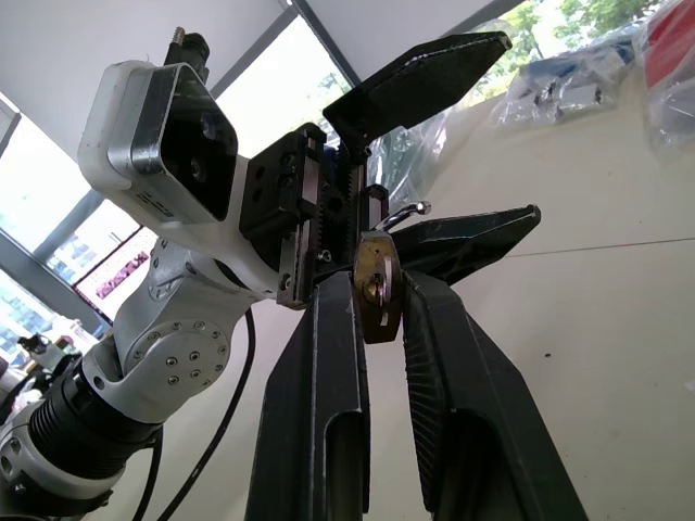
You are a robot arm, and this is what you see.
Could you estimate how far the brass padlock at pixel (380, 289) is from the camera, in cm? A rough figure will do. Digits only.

10

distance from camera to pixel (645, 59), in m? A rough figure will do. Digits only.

0.35

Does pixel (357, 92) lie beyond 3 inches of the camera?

Yes

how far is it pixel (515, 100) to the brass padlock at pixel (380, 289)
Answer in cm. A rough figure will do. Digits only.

46

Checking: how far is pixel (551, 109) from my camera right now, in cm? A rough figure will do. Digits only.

43

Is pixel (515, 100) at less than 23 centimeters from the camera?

No

